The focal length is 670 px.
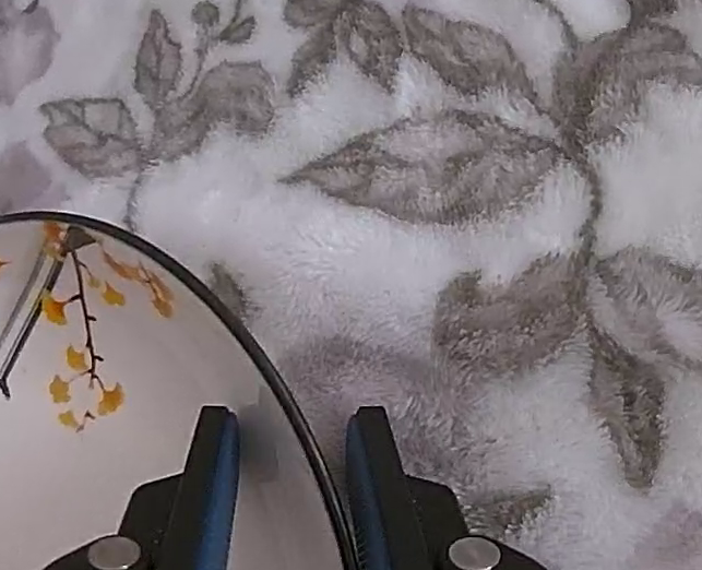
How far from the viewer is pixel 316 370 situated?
133mm

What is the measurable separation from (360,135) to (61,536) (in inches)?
4.61

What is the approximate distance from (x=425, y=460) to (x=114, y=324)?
0.242 feet

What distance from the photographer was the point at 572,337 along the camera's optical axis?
0.117 meters

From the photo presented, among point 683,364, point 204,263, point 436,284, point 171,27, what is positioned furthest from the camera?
point 171,27

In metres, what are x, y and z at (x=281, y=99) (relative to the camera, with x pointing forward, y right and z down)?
(0.154, -0.016, -0.044)

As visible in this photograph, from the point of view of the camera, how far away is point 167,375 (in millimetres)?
138

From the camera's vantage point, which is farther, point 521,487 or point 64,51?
point 64,51

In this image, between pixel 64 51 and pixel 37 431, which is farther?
pixel 64 51

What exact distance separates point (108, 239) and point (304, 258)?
4.1 cm

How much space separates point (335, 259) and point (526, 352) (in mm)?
43

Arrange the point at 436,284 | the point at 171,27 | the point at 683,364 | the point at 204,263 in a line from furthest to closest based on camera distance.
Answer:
the point at 171,27, the point at 204,263, the point at 436,284, the point at 683,364

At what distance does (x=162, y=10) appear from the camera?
17.9cm

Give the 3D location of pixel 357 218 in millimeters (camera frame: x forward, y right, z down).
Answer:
(139, 1, -14)

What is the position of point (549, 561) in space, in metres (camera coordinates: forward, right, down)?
(0.108, 0.036, 0.049)

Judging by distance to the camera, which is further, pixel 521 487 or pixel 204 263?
pixel 204 263

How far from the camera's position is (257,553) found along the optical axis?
119 mm

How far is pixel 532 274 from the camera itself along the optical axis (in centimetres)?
12.3

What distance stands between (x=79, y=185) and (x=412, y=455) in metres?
0.116

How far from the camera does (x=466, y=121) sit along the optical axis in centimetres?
13.6

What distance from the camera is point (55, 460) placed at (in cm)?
14.8

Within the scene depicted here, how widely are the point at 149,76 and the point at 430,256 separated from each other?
3.83 inches

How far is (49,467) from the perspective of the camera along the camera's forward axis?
5.83 inches
